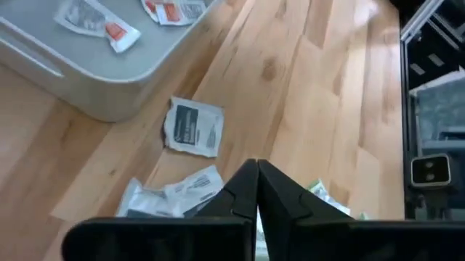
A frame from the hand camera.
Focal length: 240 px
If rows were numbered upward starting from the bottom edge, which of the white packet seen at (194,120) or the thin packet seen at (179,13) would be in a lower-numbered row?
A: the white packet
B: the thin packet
A
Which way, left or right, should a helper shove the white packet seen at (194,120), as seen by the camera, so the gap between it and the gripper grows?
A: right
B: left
B
